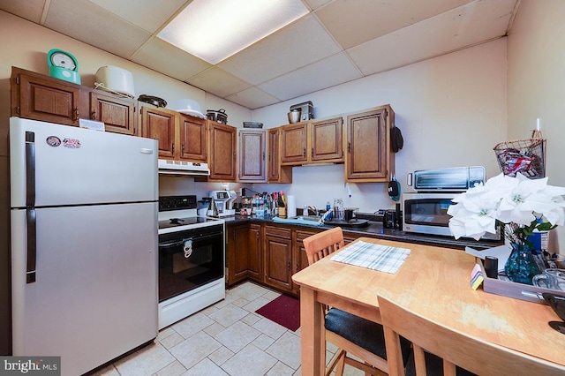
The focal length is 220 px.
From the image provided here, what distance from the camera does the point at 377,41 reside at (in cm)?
204

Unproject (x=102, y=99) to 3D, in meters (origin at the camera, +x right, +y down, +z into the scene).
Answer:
(-1.56, -0.77, 1.92)

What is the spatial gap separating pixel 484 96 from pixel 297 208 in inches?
90.6

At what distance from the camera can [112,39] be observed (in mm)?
2031

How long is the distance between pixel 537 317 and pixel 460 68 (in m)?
2.35

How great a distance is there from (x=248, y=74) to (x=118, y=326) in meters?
2.69

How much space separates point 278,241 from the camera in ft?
8.59

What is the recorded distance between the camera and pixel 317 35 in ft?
6.41

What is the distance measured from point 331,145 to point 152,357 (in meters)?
2.54

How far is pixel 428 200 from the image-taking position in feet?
6.14

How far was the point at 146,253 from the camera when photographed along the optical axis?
1.76m

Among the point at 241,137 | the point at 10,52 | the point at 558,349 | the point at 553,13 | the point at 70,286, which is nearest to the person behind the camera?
the point at 558,349

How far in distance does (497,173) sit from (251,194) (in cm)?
296

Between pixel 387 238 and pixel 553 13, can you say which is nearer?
pixel 553 13

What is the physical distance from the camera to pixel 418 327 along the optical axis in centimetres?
55

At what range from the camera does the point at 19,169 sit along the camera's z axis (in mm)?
1269

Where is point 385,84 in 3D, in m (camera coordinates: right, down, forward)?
(1.19, -1.20, 2.55)

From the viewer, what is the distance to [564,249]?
97 cm

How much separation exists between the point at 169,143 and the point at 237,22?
1.34 metres

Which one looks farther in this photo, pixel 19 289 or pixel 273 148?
pixel 273 148

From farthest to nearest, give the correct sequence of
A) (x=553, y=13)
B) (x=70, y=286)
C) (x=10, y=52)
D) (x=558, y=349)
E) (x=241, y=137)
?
(x=241, y=137), (x=10, y=52), (x=70, y=286), (x=553, y=13), (x=558, y=349)

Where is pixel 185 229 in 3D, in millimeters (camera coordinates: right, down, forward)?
(-927, 394, 2121)
